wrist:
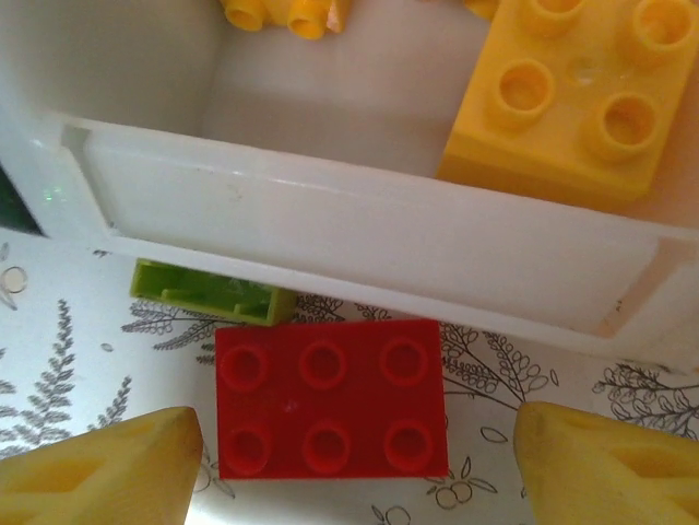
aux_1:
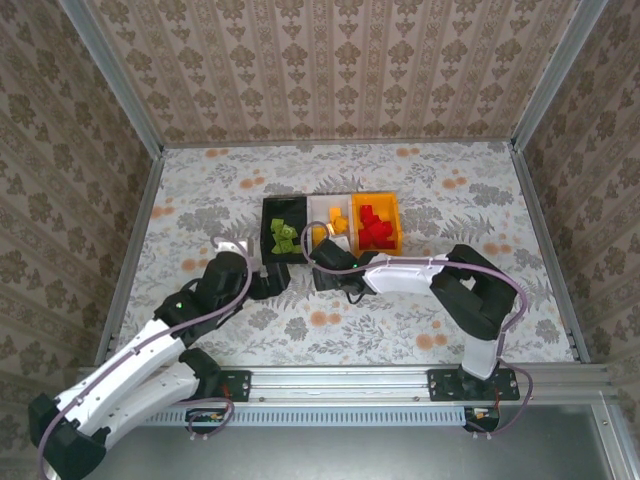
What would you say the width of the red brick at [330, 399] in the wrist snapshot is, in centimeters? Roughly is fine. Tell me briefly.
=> About 3 centimetres.
